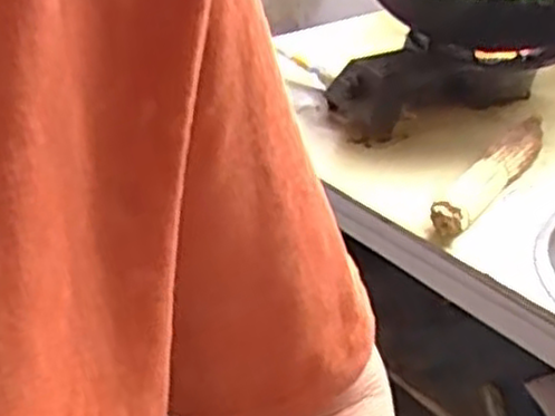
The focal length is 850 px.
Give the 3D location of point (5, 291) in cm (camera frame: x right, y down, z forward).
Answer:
(-6.9, 2.1, 22.2)

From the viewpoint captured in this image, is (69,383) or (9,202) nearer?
(9,202)

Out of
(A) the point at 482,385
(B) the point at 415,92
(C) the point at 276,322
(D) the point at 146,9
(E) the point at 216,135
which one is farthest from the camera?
(B) the point at 415,92

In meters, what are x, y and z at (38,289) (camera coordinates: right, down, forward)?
(-0.063, 0.021, 0.231)

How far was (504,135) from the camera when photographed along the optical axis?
1163 millimetres

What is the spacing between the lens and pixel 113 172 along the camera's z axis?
0.252 meters

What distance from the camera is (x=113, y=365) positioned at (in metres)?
0.267

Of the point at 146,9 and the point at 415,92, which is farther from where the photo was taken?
the point at 415,92

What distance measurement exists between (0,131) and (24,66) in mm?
17

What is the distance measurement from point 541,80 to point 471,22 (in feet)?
0.638

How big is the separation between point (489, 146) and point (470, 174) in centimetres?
12.1

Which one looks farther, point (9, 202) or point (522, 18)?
point (522, 18)

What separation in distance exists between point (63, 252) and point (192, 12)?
77 millimetres

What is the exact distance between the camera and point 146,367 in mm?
277

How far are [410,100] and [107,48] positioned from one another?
1082mm

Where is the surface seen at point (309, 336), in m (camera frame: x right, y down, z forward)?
(0.013, 0.050, 0.334)

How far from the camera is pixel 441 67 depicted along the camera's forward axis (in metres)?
1.311

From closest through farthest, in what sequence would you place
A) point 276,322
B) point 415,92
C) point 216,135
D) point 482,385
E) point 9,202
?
point 9,202 < point 216,135 < point 276,322 < point 482,385 < point 415,92

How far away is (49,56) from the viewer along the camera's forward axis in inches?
8.74

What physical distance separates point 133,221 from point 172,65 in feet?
0.158

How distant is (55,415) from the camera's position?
24.7cm

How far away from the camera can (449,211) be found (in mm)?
990

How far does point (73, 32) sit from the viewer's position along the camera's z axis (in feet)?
0.754
